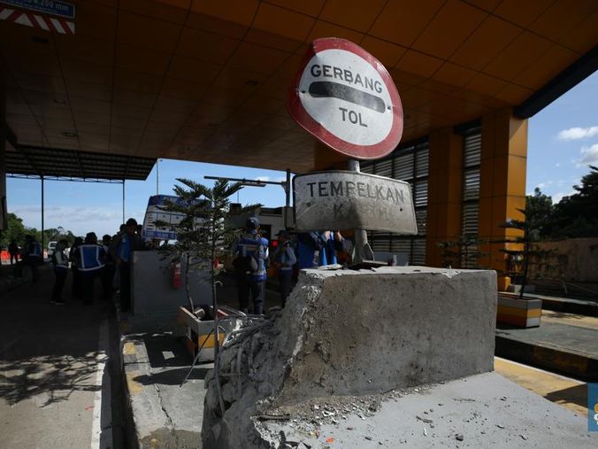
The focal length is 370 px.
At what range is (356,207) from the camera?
72.3 inches

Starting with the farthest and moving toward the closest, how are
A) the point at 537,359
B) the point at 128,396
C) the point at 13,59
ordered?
the point at 13,59 > the point at 537,359 > the point at 128,396

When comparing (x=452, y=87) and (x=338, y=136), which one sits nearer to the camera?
(x=338, y=136)

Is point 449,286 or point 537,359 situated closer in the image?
point 449,286

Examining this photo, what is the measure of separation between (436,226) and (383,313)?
12.0m

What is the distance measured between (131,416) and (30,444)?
2.70ft

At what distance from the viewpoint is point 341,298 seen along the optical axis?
159cm

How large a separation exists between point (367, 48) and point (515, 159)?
18.6 feet

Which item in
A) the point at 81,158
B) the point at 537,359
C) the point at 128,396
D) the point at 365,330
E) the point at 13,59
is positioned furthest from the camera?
the point at 81,158

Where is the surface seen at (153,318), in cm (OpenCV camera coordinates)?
(-265, 171, 652)

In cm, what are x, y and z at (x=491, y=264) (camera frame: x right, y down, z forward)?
(544, 114, 1118)

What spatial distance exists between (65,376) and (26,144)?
15734mm

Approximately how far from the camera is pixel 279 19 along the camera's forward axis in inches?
281

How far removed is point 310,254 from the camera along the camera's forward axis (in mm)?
5220

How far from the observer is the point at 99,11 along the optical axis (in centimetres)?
638

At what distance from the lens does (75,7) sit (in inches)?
244

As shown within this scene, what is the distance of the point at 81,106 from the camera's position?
1055 centimetres

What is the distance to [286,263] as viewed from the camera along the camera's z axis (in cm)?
647

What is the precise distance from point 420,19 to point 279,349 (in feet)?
27.6

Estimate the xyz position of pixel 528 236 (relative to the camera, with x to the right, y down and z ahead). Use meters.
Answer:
(4.76, 0.24, 8.26)

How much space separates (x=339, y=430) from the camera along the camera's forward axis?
1.39 m

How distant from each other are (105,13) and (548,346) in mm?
9075
